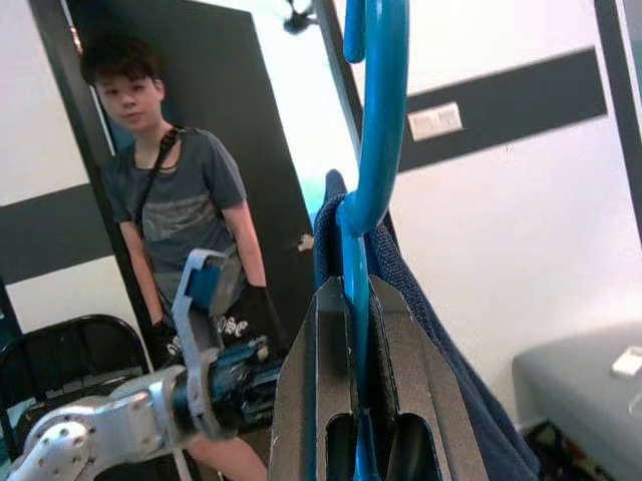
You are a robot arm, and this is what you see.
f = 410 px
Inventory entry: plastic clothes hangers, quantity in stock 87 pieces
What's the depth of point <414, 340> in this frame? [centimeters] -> 7.8
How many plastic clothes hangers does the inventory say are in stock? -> The inventory lists 87 pieces in stock.
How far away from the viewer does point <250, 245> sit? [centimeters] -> 115.8
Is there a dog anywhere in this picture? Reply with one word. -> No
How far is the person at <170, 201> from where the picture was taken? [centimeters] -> 111.4
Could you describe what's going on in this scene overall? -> A gripper in the foreground is holding a blue hanger with dark blue fabric on it, and part of a silver robotic arm is visible to the left. A person in a dark T-shirt with a strap across the chest stands near a doorway. The room has white walls with a dark grey horizontal stripe.
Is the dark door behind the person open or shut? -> The door is standing open.
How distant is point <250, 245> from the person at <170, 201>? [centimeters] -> 25.0
